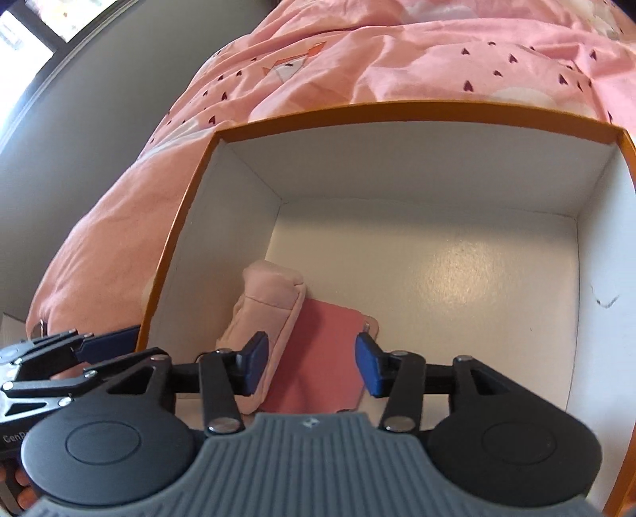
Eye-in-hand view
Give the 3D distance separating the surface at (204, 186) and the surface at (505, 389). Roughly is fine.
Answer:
0.22 m
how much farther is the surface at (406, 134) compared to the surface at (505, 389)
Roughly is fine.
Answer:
0.11 m
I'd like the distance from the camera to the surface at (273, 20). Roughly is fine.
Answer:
0.57 m
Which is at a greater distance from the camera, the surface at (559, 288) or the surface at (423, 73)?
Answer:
the surface at (423, 73)
